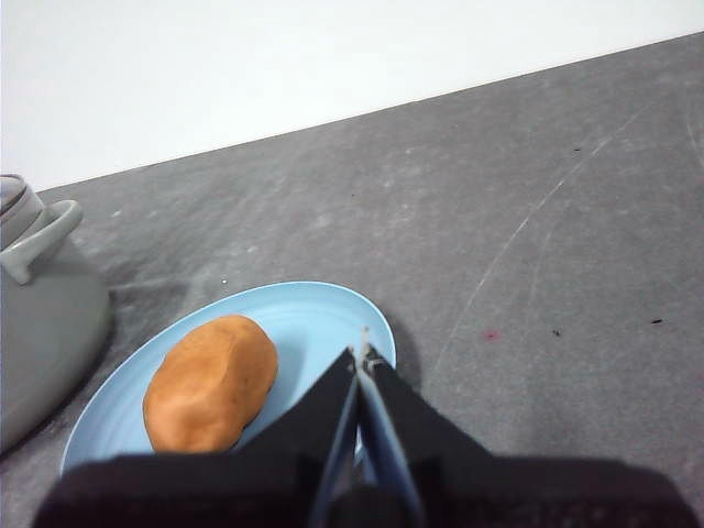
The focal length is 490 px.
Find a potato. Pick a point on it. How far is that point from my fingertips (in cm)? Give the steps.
Where the fingertips would meet: at (360, 358), depth ≈ 13.4 cm
Potato: at (211, 384), depth ≈ 25.5 cm
Ahead = object depth − fingertip depth = 25.5 − 13.4 = 12.1 cm
Right of the fingertips ≈ -7.6 cm
Down from the fingertips ≈ 3.7 cm
Total distance = √(ahead² + right² + down²) = √(12.1² + (-7.6)² + 3.7²) = 14.8 cm
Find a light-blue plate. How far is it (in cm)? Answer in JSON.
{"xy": [311, 319], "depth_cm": 35.5}
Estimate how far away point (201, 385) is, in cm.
25.3
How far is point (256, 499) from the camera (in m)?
0.052
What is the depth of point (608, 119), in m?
0.498
